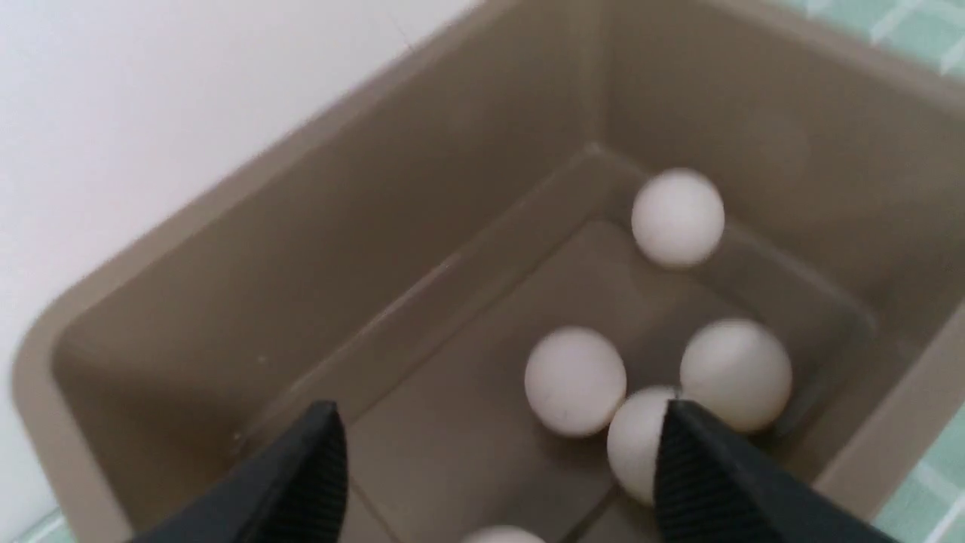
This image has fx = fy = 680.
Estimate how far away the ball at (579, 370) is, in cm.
25.7
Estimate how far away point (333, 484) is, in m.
0.112
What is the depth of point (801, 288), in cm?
27.9
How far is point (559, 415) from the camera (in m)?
0.239
